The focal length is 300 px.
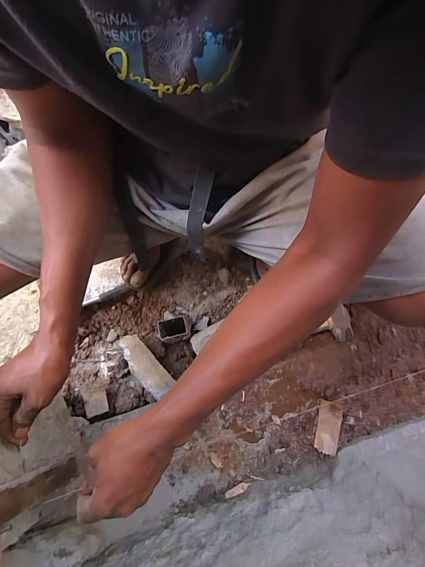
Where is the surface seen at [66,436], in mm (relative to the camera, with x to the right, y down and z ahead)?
(-253, 264, 526)

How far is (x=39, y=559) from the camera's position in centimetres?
43.9

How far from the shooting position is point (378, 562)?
298mm

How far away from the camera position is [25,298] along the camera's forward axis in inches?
27.60

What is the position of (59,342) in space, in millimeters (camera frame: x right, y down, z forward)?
(-185, 72, 369)

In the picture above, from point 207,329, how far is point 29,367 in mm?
379

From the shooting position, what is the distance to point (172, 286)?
2.359ft

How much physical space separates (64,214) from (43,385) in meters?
0.20

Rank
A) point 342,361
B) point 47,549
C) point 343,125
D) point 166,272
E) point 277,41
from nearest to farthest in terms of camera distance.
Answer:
point 277,41 < point 343,125 < point 47,549 < point 342,361 < point 166,272

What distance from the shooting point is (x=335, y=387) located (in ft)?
2.00

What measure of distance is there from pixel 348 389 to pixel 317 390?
6.1 cm

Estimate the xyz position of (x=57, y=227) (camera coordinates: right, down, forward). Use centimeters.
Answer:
(-18.4, -6.6, 36.3)

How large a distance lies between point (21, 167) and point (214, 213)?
0.839 feet

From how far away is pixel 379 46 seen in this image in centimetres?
16.9

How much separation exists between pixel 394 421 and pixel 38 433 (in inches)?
24.88

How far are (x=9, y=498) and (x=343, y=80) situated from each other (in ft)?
1.56

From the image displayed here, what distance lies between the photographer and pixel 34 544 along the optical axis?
1.469 feet

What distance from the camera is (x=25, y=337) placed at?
2.176ft

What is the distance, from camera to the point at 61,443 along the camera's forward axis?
19.76 inches

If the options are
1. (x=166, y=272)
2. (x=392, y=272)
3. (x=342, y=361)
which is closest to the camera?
(x=392, y=272)

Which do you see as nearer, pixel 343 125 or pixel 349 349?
pixel 343 125

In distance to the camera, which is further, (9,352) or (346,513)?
(9,352)

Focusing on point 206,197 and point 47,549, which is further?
point 47,549
